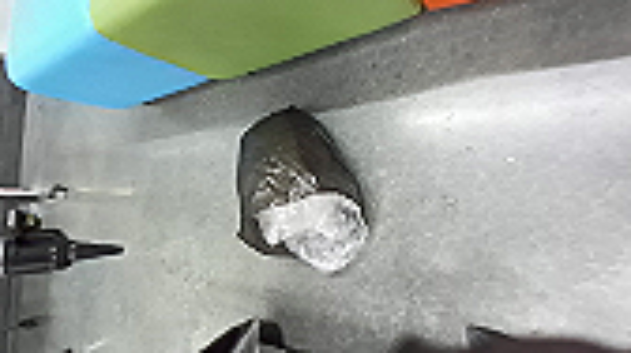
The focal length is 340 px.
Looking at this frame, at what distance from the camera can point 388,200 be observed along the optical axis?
0.769 m

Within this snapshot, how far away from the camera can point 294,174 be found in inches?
26.28

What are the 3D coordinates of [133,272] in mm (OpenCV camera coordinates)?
(-733, 385, 1358)

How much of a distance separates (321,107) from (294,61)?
0.171 m

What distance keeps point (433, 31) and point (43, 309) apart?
2332mm

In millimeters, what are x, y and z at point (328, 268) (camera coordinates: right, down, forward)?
(30, 217, 799)

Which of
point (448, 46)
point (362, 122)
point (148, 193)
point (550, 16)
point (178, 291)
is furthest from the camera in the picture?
point (148, 193)

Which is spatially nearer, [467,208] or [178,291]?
[467,208]

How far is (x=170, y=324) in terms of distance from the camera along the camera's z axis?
3.910 ft

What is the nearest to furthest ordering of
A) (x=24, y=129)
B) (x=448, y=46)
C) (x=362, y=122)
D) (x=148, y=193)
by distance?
(x=448, y=46) < (x=362, y=122) < (x=148, y=193) < (x=24, y=129)

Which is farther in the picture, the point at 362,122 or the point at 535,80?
the point at 362,122

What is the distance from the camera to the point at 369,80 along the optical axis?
0.816 m

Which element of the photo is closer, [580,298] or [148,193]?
[580,298]

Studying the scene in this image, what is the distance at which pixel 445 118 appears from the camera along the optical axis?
71.4 cm

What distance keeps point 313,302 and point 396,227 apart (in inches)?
11.70

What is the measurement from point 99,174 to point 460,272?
5.284 ft

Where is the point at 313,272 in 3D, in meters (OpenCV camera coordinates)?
(-0.006, 0.246, 0.868)

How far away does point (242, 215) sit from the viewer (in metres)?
0.724

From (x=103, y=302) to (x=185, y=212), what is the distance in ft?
2.289

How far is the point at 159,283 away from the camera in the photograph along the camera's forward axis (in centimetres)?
125.0

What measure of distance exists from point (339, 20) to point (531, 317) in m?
0.652

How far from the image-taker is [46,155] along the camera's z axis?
2.011 meters

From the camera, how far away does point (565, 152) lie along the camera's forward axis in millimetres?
596
